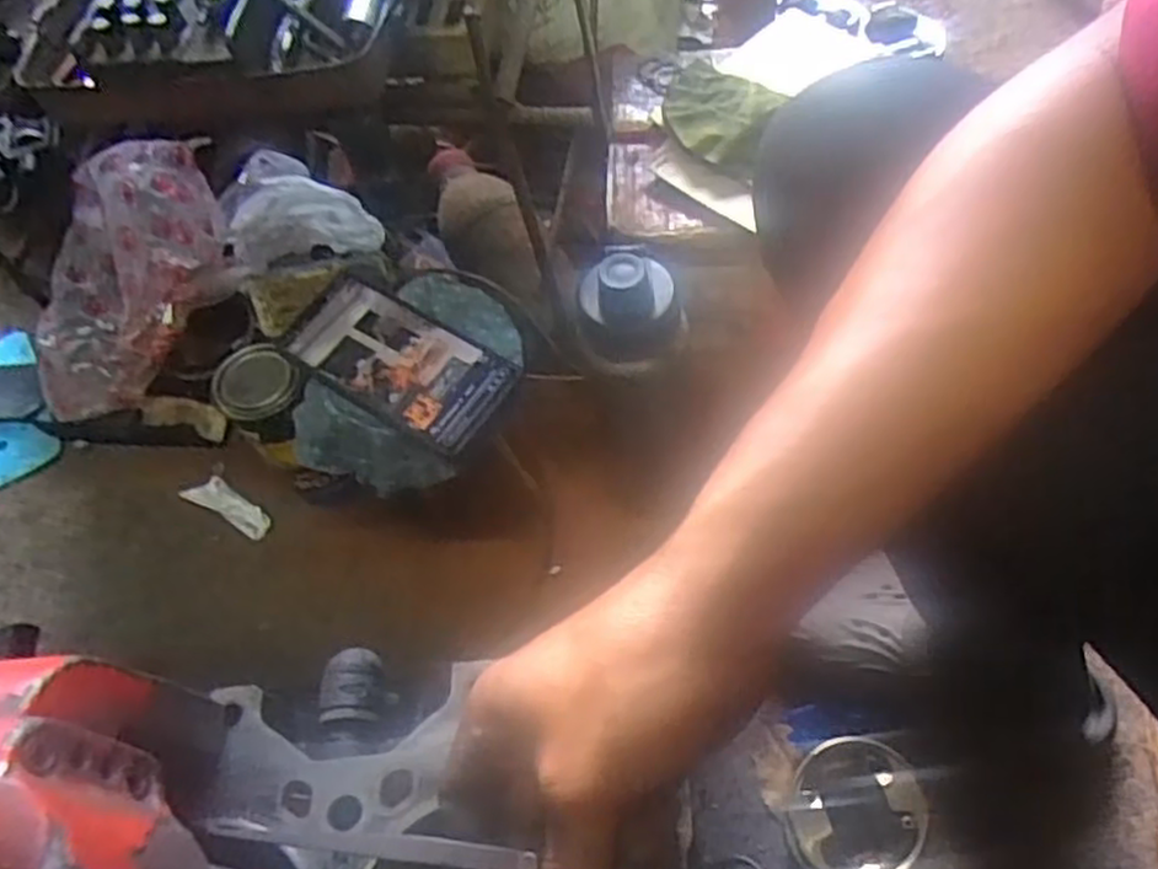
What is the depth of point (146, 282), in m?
0.702
